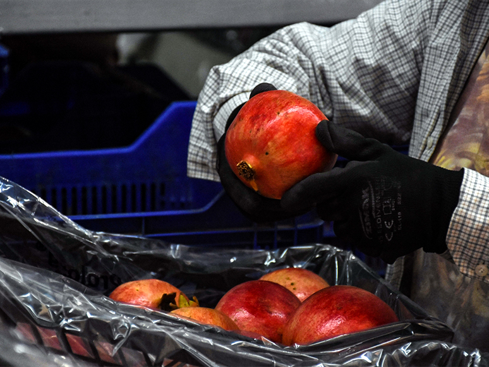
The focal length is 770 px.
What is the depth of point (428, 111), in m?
1.014
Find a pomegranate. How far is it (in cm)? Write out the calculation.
Pixel: (337, 314)
Edge pixels: (285, 328), (386, 303)
Span in pixels = sqrt((386 - 285)^2 + (328 - 303)^2) = 104 px
True span ≈ 10.9 cm
Distance from the camera = focal length * true span / span in pixels = 770 * 10.9 / 104 = 80.7 cm
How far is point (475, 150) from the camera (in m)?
0.916
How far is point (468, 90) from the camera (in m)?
0.969
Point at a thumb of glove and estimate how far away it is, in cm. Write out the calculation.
Pixel: (348, 142)
Edge pixels: (316, 131), (381, 154)
Span in pixels = sqrt((381 - 316)^2 + (154 - 131)^2) = 69 px
True span ≈ 7.1 cm
Distance from the camera = focal length * true span / span in pixels = 770 * 7.1 / 69 = 79.2 cm
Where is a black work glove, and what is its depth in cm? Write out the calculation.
Pixel: (380, 196)
Edge pixels: (311, 175), (448, 222)
Span in pixels = sqrt((448 - 311)^2 + (222 - 175)^2) = 145 px
True span ≈ 14.8 cm
Distance from the camera = focal length * true span / span in pixels = 770 * 14.8 / 145 = 78.6 cm
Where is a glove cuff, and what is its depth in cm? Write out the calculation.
Pixel: (445, 208)
Edge pixels: (434, 252), (453, 170)
Span in pixels = sqrt((453 - 434)^2 + (252 - 170)^2) = 84 px
True span ≈ 8.5 cm
Distance from the camera = focal length * true span / span in pixels = 770 * 8.5 / 84 = 77.9 cm
